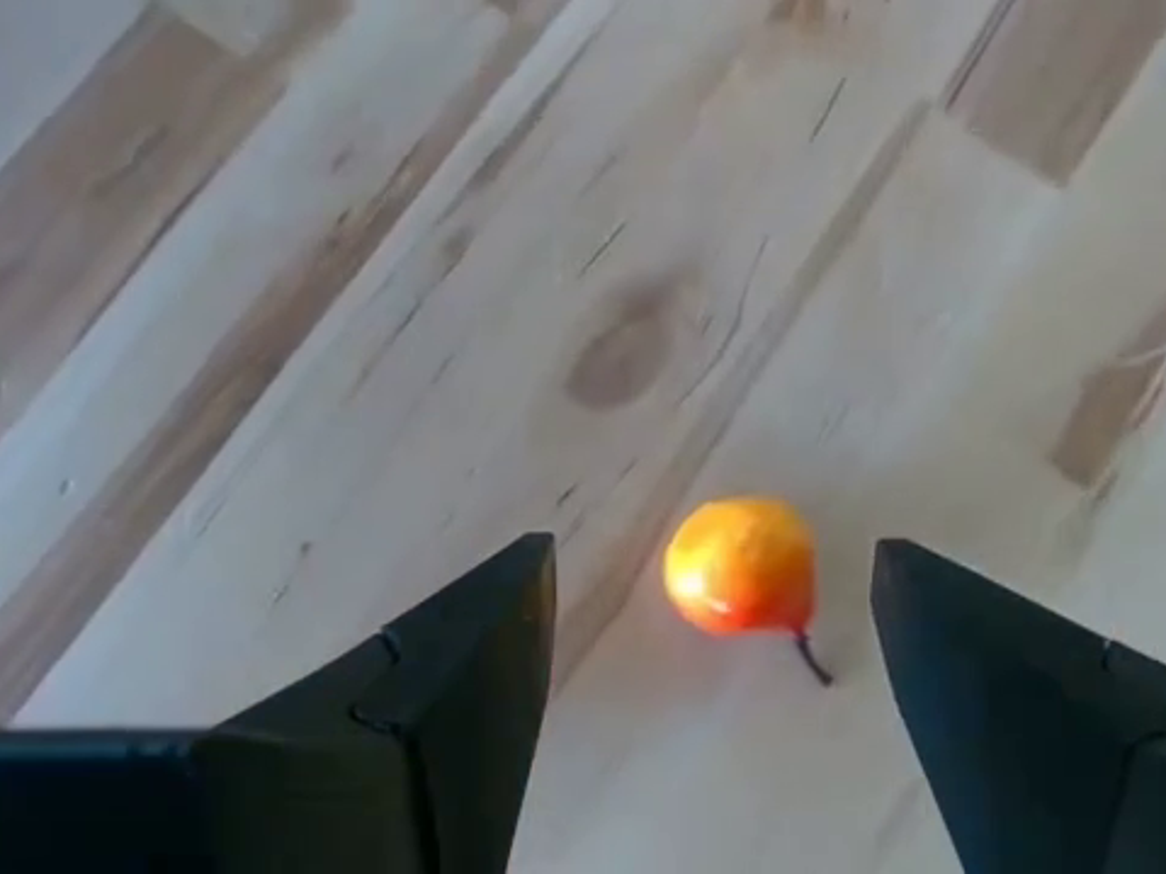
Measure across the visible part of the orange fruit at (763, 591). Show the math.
Actual size ≈ 3.2 cm
Endpoints: (670, 603), (817, 585)
Size in the image = √((817 − 670)² + (603 − 585)²) = 148 px
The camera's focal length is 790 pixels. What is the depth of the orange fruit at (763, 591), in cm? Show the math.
Distance from the camera = focal length × actual size / size in the image = 790 × 3.2 / 148 = 17.1 cm
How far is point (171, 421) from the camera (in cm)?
18.6
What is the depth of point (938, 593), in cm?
8.5
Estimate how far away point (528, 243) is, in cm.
19.6
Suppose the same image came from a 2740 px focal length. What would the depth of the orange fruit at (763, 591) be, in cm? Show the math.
Distance from the camera = focal length × actual size / size in the image = 2740 × 3.2 / 148 = 59.2 cm
